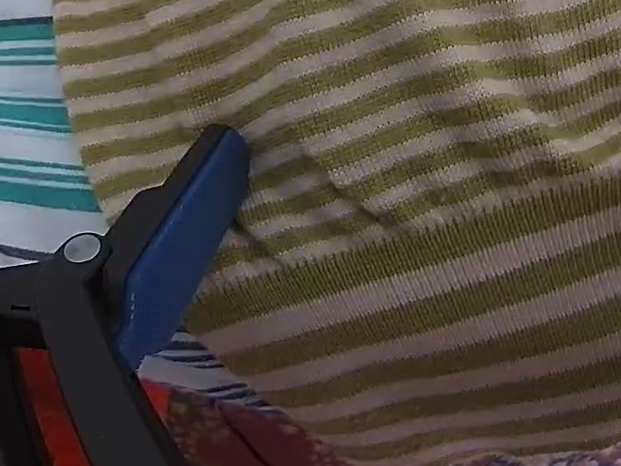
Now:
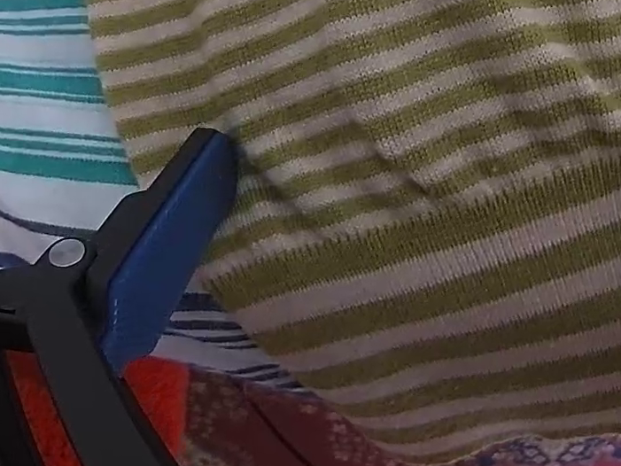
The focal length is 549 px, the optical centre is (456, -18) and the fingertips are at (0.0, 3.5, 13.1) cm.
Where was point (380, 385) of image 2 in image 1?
[345, 404]
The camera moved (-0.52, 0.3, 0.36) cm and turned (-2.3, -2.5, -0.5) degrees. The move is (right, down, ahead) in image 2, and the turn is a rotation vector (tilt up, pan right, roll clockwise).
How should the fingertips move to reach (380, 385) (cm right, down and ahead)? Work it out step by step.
In image 1: (345, 404)
Lens distortion: too large to triangulate
Depth ~ 9.4 cm
Right of the camera ~ -1.6 cm
Down from the camera ~ 8.7 cm
Offset = (right, down, depth) - fingertips = (-1.6, 8.7, 9.4) - (0.0, 3.5, 13.1) = (-1.6, 5.2, -3.7) cm
Between the fingers? no
